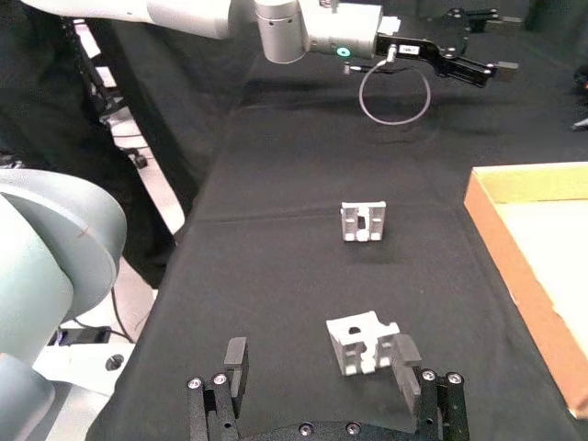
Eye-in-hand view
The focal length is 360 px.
less depth (point x=140, y=199 vs point x=54, y=213) - point x=54, y=213
range to point x=308, y=175 - 16.0 in
depth excess of point x=131, y=299 over point x=367, y=253 - 33.5 in
which nearer point x=469, y=375 vs point x=460, y=294 - point x=469, y=375
point x=460, y=294 to point x=54, y=213 straight line - 13.9 in
distance point x=131, y=299 to point x=140, y=199 - 13.7 in
